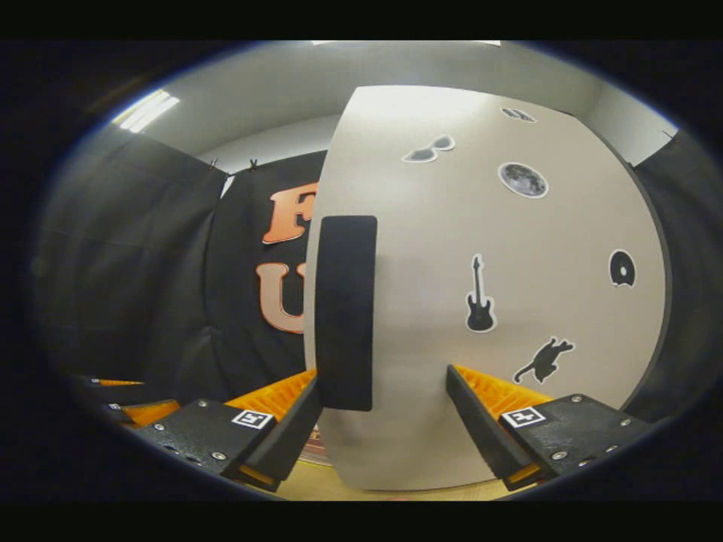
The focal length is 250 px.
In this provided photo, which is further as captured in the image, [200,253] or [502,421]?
[200,253]

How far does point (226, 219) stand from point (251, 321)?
0.520 m

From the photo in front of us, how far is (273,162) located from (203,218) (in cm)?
43.2

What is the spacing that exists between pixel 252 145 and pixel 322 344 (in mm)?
1623

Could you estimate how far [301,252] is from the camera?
2.728 feet

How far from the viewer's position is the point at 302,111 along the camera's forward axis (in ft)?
4.068

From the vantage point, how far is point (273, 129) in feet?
4.164

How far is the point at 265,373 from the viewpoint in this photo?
83.6cm

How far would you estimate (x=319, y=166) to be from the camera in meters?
0.891

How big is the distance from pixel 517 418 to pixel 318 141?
1522 millimetres

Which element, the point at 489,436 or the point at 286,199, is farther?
the point at 286,199

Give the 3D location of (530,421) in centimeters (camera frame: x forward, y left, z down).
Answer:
(5.3, -6.1, 6.4)

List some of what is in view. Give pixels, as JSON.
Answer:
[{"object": "matt pale cabinet door", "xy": [506, 263]}]

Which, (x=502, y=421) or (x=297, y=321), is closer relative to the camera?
(x=502, y=421)

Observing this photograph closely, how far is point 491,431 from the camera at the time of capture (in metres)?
0.061

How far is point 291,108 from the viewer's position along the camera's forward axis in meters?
1.196

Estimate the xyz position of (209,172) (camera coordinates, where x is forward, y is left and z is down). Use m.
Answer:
(0.833, 0.705, -0.505)

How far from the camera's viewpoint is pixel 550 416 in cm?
5.1
